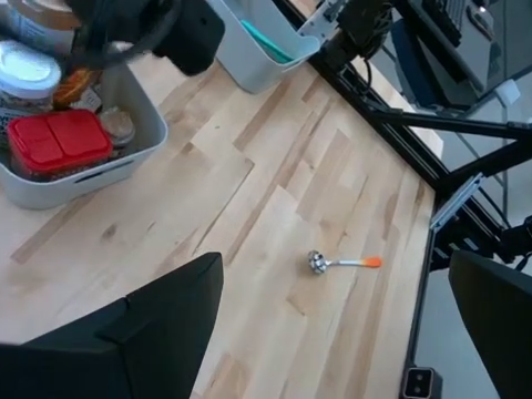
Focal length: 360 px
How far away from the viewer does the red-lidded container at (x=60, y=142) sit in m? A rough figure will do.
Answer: 0.29
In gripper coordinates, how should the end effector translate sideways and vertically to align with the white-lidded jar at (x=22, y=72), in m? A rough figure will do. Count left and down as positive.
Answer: 0.22, -0.06
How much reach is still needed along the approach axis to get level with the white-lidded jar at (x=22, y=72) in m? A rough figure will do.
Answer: 0.19
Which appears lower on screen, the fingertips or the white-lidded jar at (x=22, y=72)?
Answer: the fingertips
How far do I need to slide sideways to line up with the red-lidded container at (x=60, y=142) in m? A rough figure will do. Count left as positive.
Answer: 0.21
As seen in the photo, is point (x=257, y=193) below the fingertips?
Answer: no
